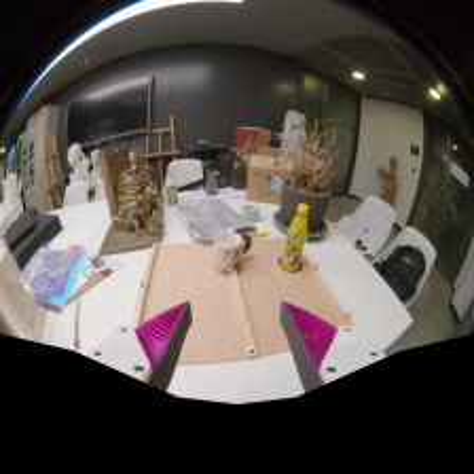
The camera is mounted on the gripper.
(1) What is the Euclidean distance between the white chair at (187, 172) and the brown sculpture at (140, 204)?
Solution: 1.282 metres
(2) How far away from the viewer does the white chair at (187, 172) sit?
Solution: 1.824 metres
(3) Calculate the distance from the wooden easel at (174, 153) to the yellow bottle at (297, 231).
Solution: 2.252 metres
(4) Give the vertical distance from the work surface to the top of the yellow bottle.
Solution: 0.220 metres
